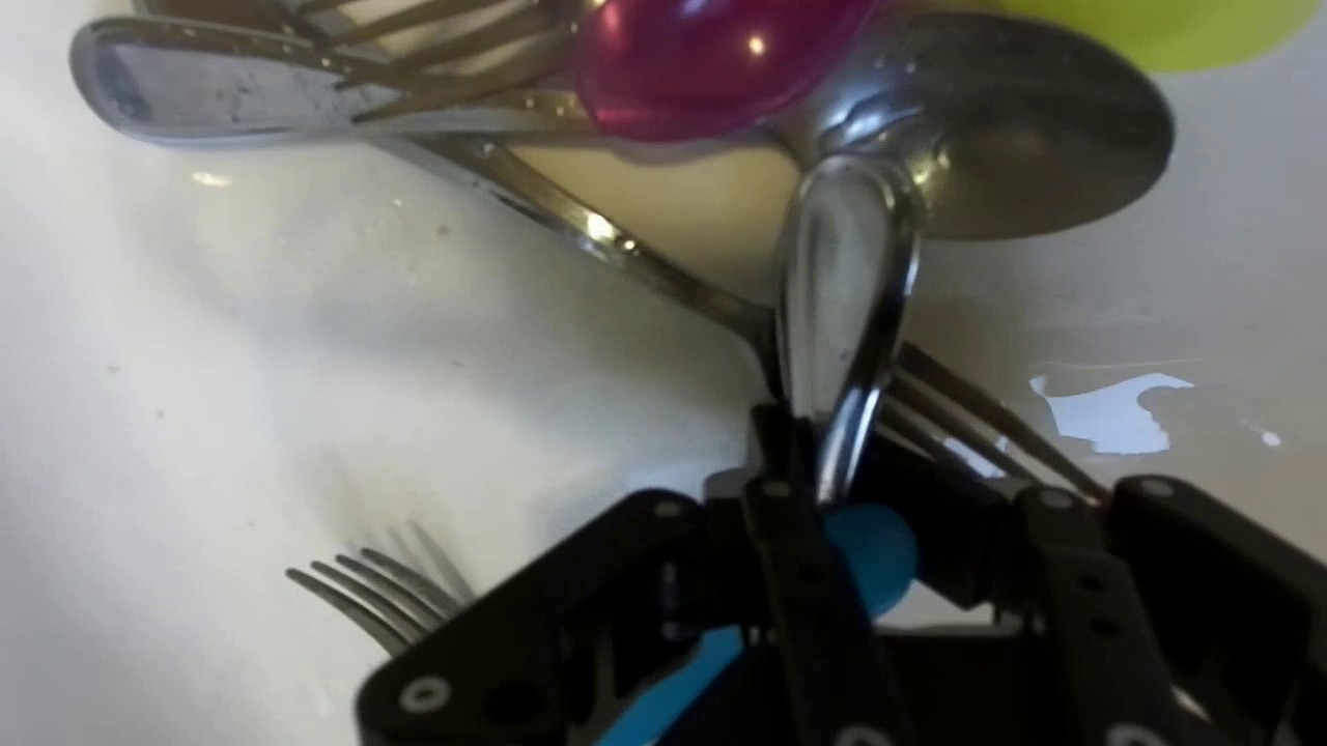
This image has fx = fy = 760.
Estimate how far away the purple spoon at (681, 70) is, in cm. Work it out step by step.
Actual size ≈ 4.5 cm
Edge pixels: (575, 70), (830, 70)
Apparent size = 830 - 575 = 255 px
Distance from the camera = focal length * actual size / apparent size = 760 * 4.5 / 255 = 13.4 cm
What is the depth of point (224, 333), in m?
0.167
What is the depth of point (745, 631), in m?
0.128
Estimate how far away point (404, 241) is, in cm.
15.9
